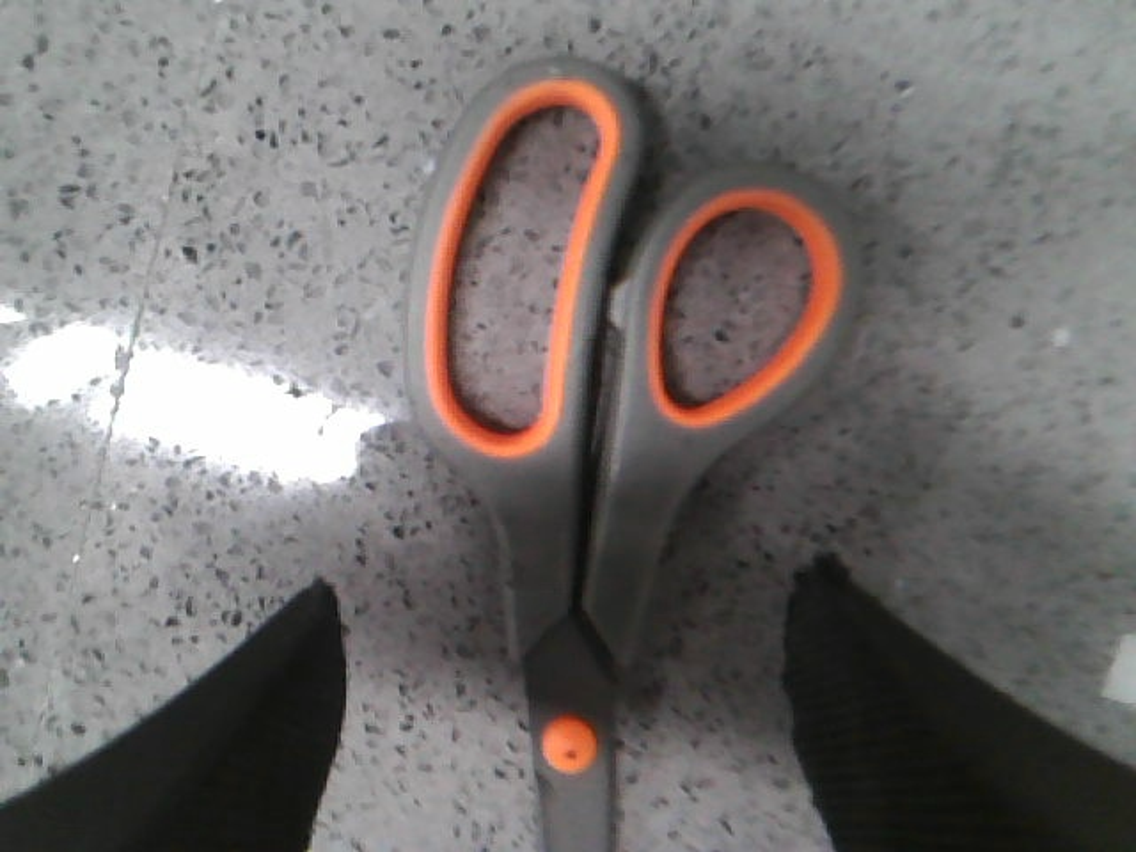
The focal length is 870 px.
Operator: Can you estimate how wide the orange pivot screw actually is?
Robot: 10 mm
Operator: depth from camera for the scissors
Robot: 159 mm
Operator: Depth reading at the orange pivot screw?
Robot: 161 mm
